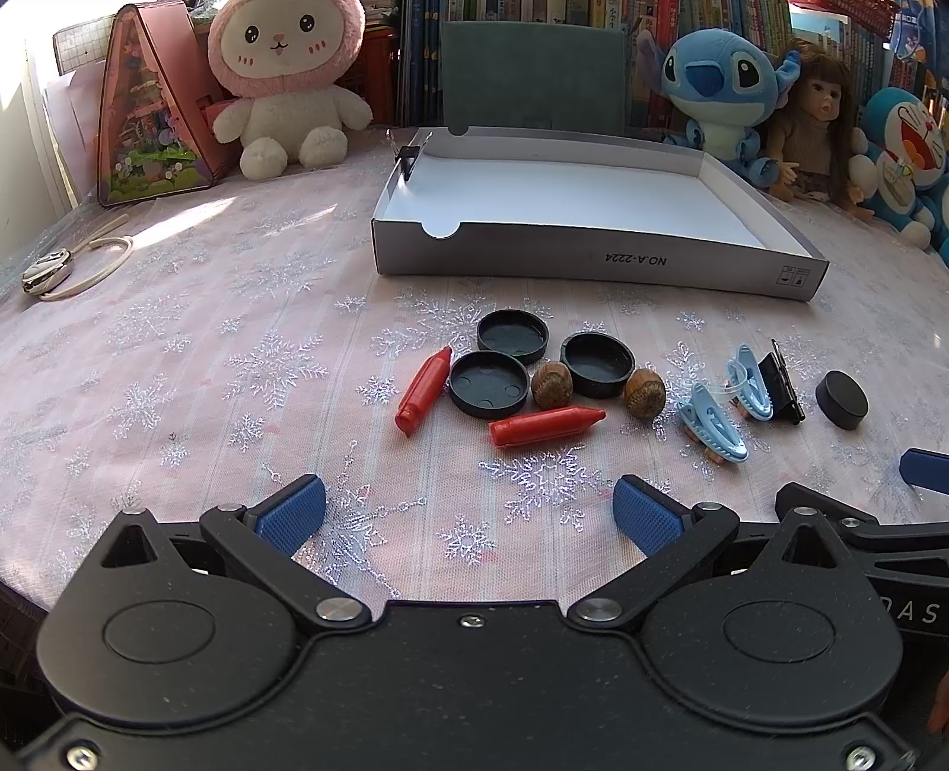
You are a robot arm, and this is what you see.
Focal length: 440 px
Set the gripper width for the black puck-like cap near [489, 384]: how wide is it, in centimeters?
approximately 3.4 centimeters

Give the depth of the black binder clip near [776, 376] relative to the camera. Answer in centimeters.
approximately 17.9 centimeters

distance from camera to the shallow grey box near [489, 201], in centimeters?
approximately 32.1 centimeters

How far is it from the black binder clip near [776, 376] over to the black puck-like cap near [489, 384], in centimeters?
approximately 14.1 centimeters

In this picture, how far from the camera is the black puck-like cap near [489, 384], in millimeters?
approximately 188 millimeters

